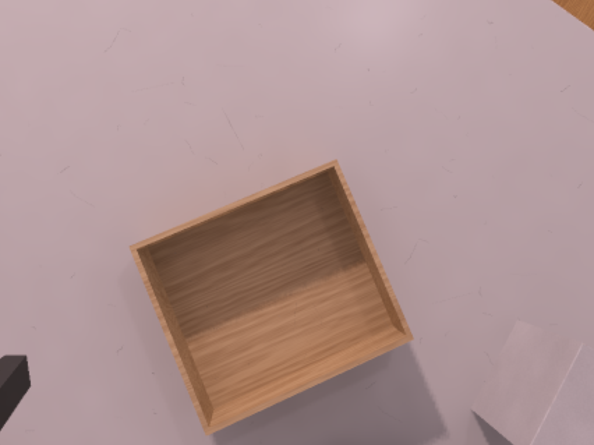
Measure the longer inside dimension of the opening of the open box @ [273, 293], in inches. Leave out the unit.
4
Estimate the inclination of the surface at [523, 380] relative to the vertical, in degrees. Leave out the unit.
0
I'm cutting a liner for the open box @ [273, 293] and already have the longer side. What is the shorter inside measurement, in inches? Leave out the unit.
4
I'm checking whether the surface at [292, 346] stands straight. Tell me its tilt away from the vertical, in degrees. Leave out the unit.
90
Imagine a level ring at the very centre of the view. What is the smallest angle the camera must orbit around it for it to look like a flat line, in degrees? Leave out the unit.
87
